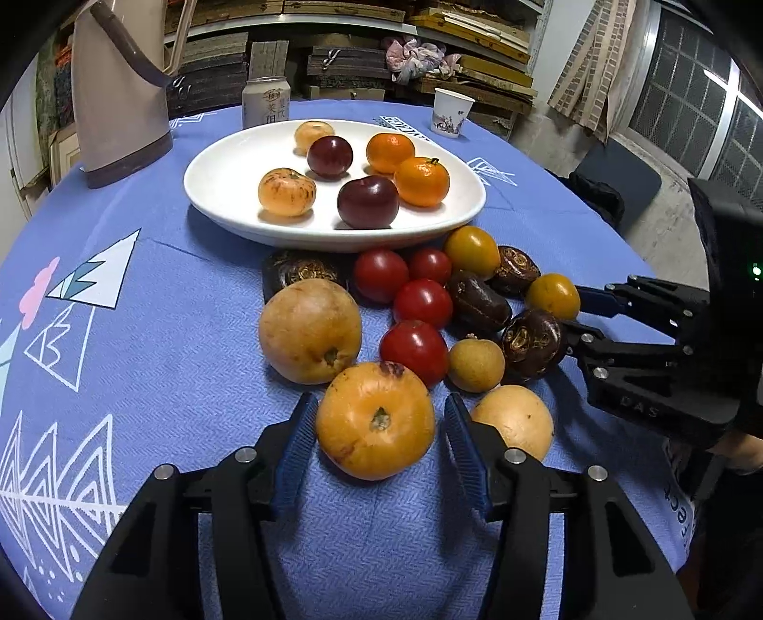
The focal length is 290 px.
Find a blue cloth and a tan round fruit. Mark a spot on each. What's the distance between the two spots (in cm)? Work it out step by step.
Blue cloth: pixel (144, 369), depth ≈ 11.6 cm
Tan round fruit: pixel (311, 321), depth ≈ 10.6 cm
Offset in the image plane ≈ 10.2 cm
Depth offset = 11.6 − 10.6 = 1.0 cm
Straight-line distance = √(offset in the image plane² + depth offset²) = √(10.2² + 1.0²) = 10.2 cm
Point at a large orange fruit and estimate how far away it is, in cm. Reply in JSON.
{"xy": [422, 179], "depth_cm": 20.5}
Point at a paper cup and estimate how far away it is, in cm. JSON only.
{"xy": [451, 108], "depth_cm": 38.7}
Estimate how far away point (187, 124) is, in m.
0.346
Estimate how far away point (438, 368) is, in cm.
12.6
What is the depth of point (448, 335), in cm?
16.2
